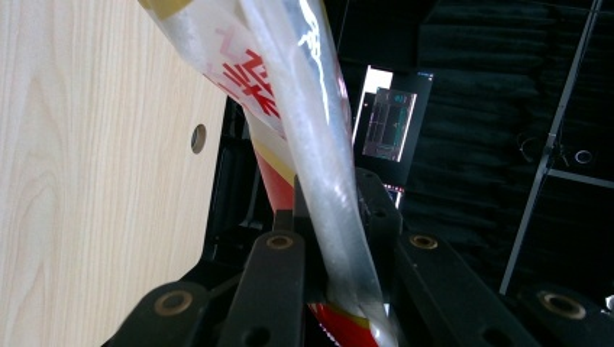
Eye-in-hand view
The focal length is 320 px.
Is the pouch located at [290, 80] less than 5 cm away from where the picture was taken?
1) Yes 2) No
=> 2)
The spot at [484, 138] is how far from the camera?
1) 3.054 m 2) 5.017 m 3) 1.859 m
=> 3)
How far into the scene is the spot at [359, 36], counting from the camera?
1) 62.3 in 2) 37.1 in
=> 1)
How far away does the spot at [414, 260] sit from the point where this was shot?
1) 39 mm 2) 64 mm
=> 2)
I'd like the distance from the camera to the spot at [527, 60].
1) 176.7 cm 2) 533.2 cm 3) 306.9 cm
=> 1)
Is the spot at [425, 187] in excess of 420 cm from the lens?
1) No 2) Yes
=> 1)
